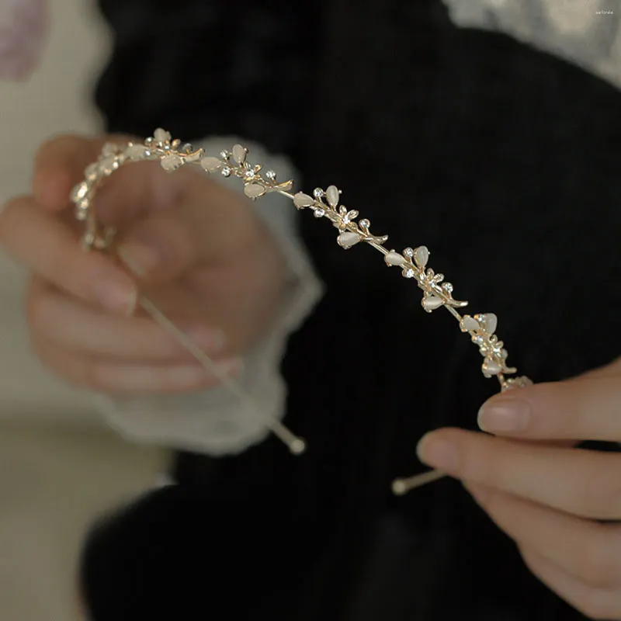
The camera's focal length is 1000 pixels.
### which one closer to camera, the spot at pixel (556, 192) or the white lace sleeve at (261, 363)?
It's the spot at pixel (556, 192).

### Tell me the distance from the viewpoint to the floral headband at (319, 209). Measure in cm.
About 21.9 cm.

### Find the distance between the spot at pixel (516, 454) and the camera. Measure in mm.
Maybe 224 mm.

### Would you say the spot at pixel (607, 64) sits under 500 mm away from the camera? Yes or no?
yes

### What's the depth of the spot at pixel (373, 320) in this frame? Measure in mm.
The camera is 307 mm from the spot at pixel (373, 320).

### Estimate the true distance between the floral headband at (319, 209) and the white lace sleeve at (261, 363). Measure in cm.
Estimated: 11.1 cm.

